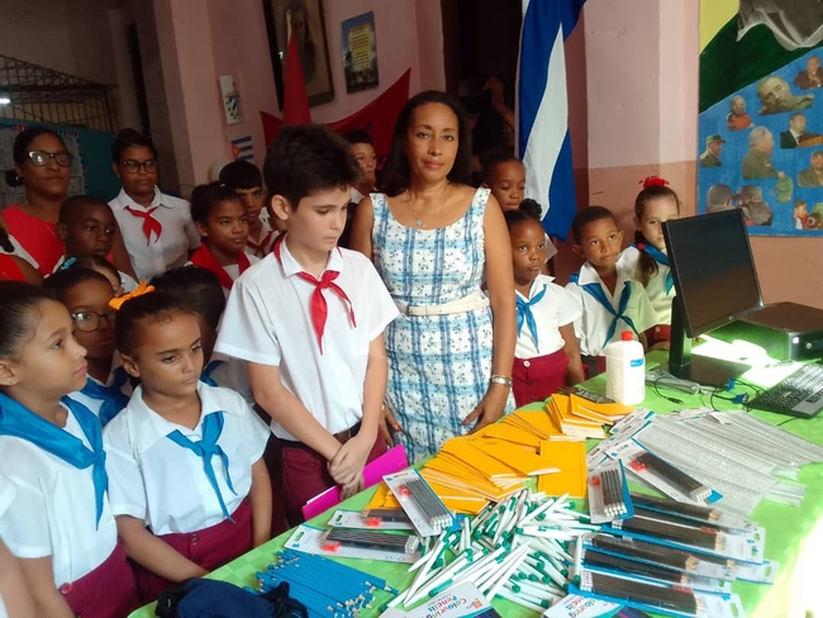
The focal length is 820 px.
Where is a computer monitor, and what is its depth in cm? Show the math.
Pixel: (708, 289)
Endpoints: (700, 383), (714, 213)
Span in the image = √((714 − 700)² + (383 − 213)²) = 171 px
Actual span ≈ 39.7 cm
Depth = focal length × actual span / span in the image = 820 × 39.7 / 171 = 190.4 cm
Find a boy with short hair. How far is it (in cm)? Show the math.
Pixel: (314, 322)
Endpoints: (299, 519), (303, 128)
Span in the image = √((303 − 299)² + (519 − 128)²) = 391 px
Actual span ≈ 79.4 cm
Depth = focal length × actual span / span in the image = 820 × 79.4 / 391 = 166.5 cm
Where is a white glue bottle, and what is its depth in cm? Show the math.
Pixel: (626, 370)
Endpoints: (623, 331), (627, 404)
Span in the image = √((627 − 623)² + (404 − 331)²) = 73 px
Actual span ≈ 15.7 cm
Depth = focal length × actual span / span in the image = 820 × 15.7 / 73 = 176.4 cm
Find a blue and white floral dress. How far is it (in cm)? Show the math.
Pixel: (434, 341)
Endpoints: (432, 229), (434, 452)
Span in the image = √((434 − 432)² + (452 − 229)²) = 223 px
Actual span ≈ 51.8 cm
Depth = focal length × actual span / span in the image = 820 × 51.8 / 223 = 190.5 cm
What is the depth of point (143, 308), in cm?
158.9
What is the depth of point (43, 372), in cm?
144.4
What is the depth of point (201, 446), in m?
1.586
